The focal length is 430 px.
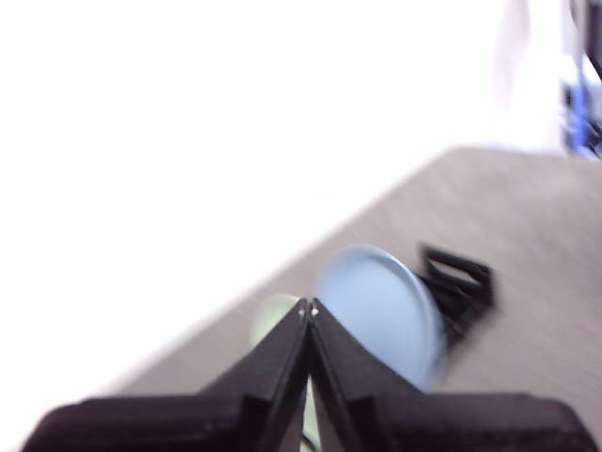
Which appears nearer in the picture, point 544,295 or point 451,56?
point 544,295

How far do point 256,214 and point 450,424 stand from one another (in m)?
0.81

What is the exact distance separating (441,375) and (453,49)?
34.83 inches

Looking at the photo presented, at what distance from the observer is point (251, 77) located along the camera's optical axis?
0.78m

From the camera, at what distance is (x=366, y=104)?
97.3cm

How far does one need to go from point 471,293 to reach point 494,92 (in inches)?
35.43

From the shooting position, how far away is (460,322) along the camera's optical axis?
60.4 cm

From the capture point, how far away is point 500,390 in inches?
20.82

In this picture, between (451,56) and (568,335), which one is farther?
(451,56)

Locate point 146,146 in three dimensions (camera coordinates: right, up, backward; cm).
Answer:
(-26.2, 13.0, -69.4)

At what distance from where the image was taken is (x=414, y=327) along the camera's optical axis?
0.53m

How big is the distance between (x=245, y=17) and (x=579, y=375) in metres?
0.73

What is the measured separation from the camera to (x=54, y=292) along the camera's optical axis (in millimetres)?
658

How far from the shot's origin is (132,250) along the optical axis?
71.8 centimetres

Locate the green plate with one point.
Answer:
[274, 315]

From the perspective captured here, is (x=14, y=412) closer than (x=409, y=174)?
Yes

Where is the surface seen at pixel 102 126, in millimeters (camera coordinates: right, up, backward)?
(-311, 151, -649)

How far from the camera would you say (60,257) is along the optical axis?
0.65m

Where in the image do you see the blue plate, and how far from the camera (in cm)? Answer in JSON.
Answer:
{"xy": [381, 312], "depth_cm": 55.2}
